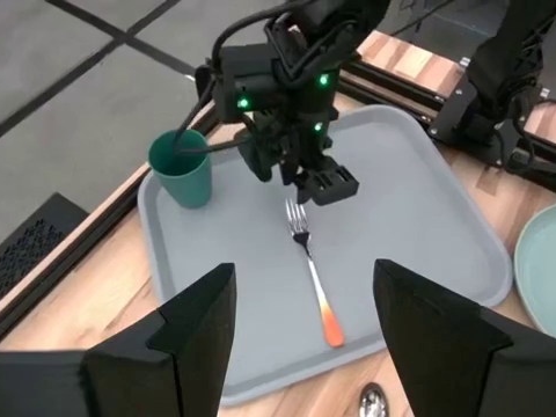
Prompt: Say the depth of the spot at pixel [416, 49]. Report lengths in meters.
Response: about 0.723m

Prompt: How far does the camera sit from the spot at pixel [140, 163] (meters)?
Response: about 1.347m

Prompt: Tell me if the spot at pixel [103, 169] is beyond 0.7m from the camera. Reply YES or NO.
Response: YES

